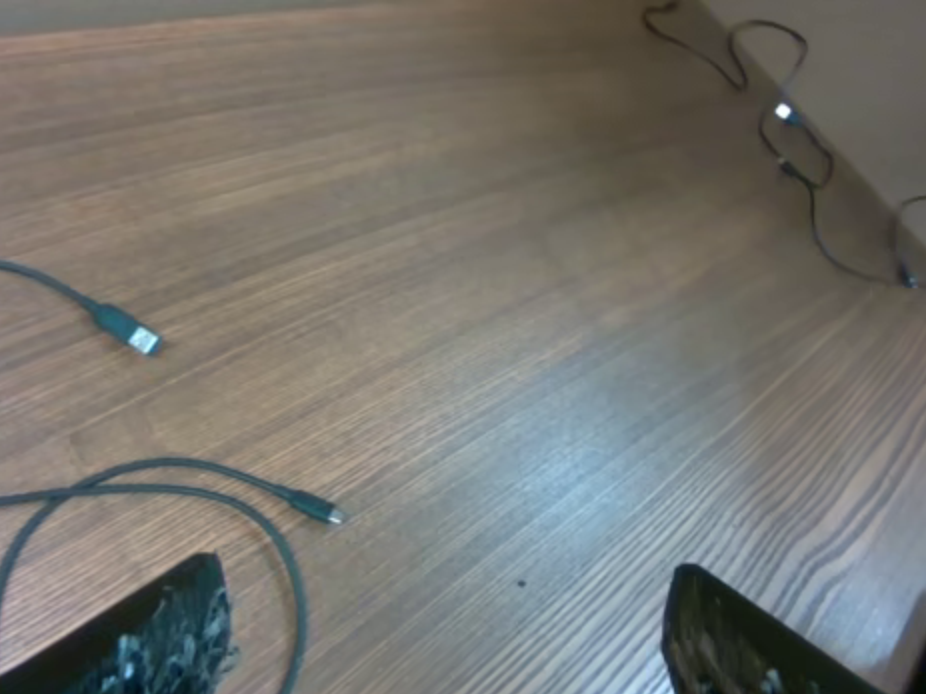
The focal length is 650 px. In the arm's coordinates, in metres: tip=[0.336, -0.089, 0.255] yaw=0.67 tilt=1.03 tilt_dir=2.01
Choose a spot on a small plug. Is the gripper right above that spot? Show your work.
Small plug: at (115, 321)
Where the gripper would land: (252, 690)
Error right in the picture ≈ -0.107 m
Error up in the picture ≈ 0.183 m
Picture right, in the arm's axes = (cos(yaw), sin(yaw)) = (cos(0.67), sin(0.67)) = (0.784, 0.621)
Picture up, in the arm's axes = (-sin(yaw), cos(yaw)) = (-0.621, 0.784)
Move = error right × picture right + error up × picture up = -0.107 × (0.784, 0.621) + 0.183 × (-0.621, 0.784) = (-0.198, 0.077) m
New position = tip + move = (0.336, -0.089) + (-0.198, 0.077) = (0.138, -0.012) m
Length of the move = √((-0.198)² + 0.077²) = 0.212 m
Lined up (within 0.02 m)? 0.212 ≥ 0.02, so no
